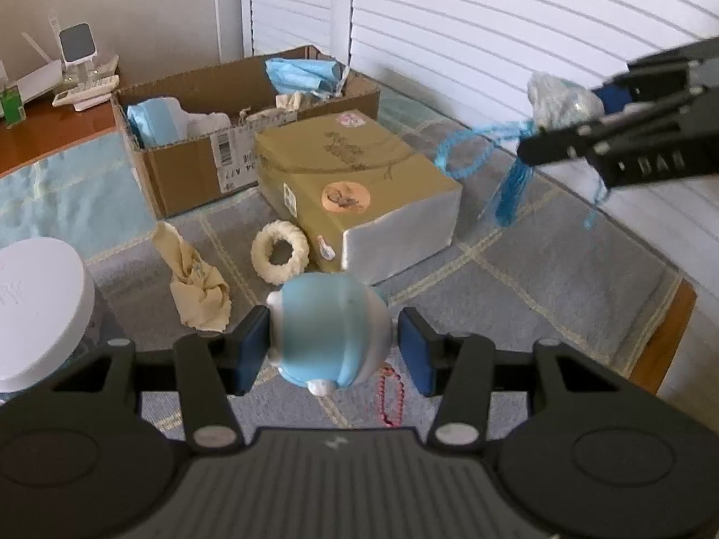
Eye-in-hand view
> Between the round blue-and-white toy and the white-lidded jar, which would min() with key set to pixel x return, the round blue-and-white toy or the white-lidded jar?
the white-lidded jar
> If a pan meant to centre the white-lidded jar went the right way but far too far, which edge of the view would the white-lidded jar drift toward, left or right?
right
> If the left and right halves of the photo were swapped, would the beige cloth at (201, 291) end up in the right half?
yes
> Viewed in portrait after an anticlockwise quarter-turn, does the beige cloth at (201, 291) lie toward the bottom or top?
bottom
